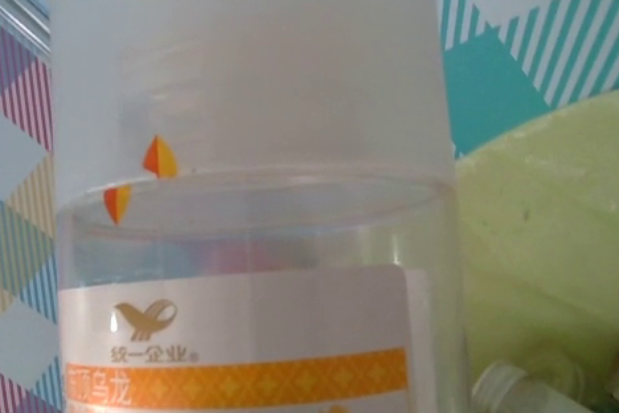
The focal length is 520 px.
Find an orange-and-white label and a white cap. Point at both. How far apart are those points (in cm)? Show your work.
Orange-and-white label: at (245, 405), depth ≈ 5.3 cm
White cap: at (286, 54), depth ≈ 6.0 cm
Gap in the image plane ≈ 3.9 cm
Depth gap = 6.0 - 5.3 = 0.7 cm
Distance = √(gap in the image plane² + depth gap²) = √(3.9² + 0.7²) = 4.0 cm
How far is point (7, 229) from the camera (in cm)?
65.6
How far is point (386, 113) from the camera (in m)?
0.065
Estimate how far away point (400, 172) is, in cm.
6.4
